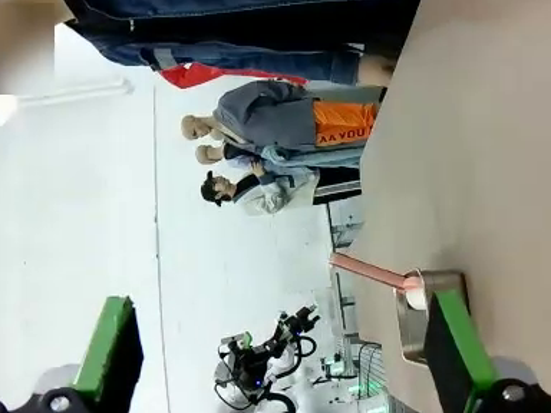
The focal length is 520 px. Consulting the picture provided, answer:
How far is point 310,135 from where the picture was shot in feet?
10.33

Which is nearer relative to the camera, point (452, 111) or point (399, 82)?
point (452, 111)

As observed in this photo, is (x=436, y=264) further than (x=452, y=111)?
Yes

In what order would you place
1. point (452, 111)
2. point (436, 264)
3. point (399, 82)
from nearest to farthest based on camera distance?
point (452, 111) → point (436, 264) → point (399, 82)

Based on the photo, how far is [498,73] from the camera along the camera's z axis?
455mm

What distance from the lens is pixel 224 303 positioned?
16.109ft

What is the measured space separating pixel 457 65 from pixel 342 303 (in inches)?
170.17

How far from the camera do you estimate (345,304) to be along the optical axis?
15.395ft

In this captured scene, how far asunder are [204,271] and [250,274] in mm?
441

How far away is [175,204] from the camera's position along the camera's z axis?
497.3 cm

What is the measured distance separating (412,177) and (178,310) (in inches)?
169.70

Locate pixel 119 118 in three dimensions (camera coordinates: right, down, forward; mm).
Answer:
(-1557, -864, 4975)

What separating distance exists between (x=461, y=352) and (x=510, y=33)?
1.313 feet

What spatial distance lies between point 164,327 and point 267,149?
2345 millimetres

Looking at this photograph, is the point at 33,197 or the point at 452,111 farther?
the point at 33,197

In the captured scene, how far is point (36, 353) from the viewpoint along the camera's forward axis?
4338mm

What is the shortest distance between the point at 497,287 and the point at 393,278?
0.19 metres

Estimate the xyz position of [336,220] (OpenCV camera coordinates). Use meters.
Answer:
(0.578, 0.132, 4.920)

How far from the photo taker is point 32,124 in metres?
4.80

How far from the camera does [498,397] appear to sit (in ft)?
0.30

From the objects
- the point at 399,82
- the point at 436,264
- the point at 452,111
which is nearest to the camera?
the point at 452,111

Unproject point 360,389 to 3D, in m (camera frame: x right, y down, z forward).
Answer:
(0.493, 1.080, 2.905)

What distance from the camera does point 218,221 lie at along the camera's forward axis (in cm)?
500.8
